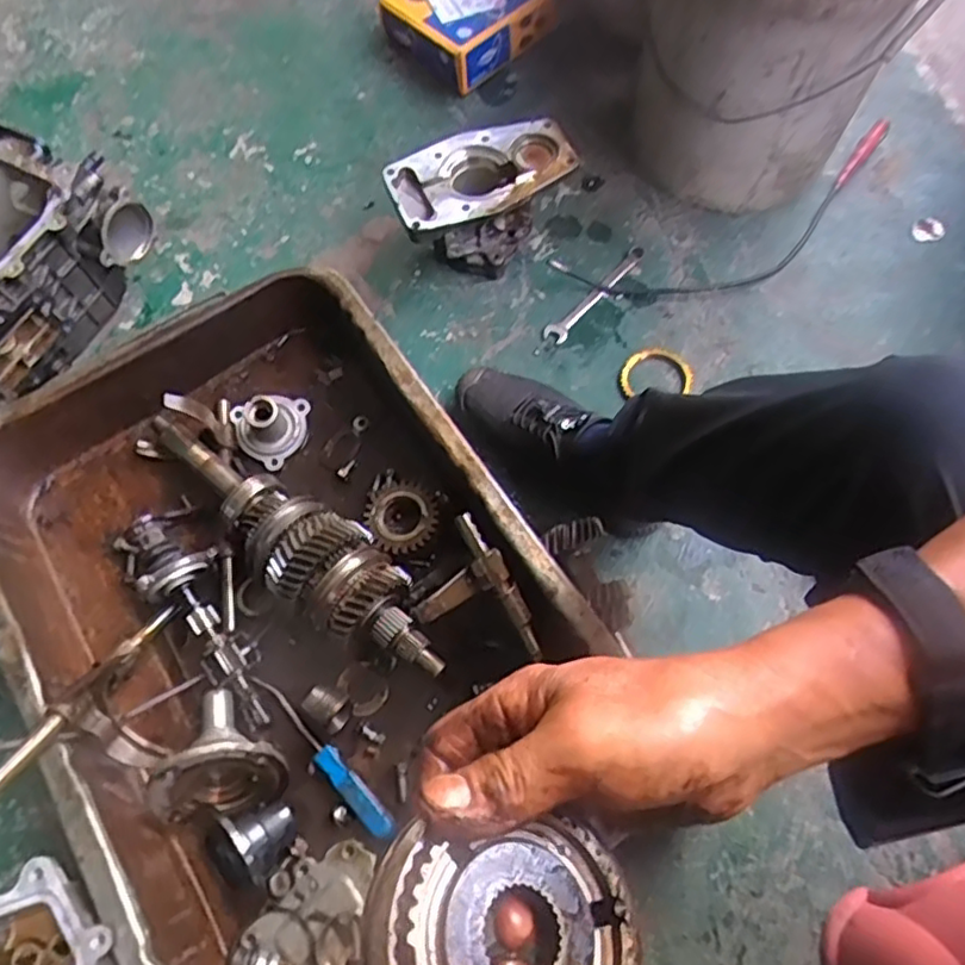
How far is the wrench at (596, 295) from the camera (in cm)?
86.6
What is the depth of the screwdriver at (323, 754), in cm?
66.1
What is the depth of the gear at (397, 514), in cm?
73.5
